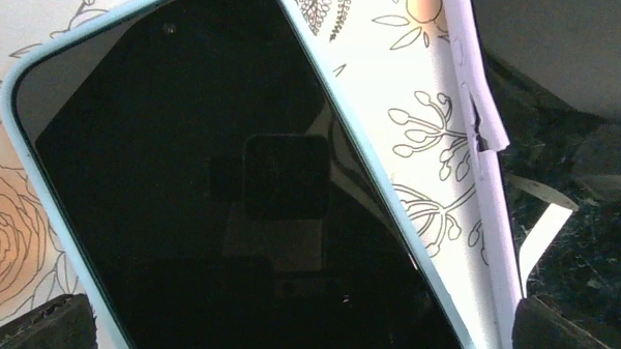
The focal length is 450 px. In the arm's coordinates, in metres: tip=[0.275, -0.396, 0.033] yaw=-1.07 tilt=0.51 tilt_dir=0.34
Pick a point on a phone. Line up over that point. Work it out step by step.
Phone: pixel (266, 290)
Where the gripper would land: (299, 300)
Error right in the image ≈ -0.009 m
Error up in the image ≈ 0.003 m
Image right, in the arm's axes = (cos(yaw), sin(yaw)) = (cos(-1.07), sin(-1.07)) = (0.480, -0.877)
Image up, in the arm's axes = (-sin(yaw), cos(yaw)) = (0.877, 0.480)
Move = error right × image right + error up × image up = -0.009 × (0.480, -0.877) + 0.003 × (0.877, 0.480) = (-0.002, 0.009) m
New position = tip + move = (0.275, -0.396) + (-0.002, 0.009) = (0.273, -0.387) m
Length of the move = √((-0.002)² + 0.009²) = 0.009 m
Lined up already (within 0.02 m)? 0.009 < 0.02, so yes
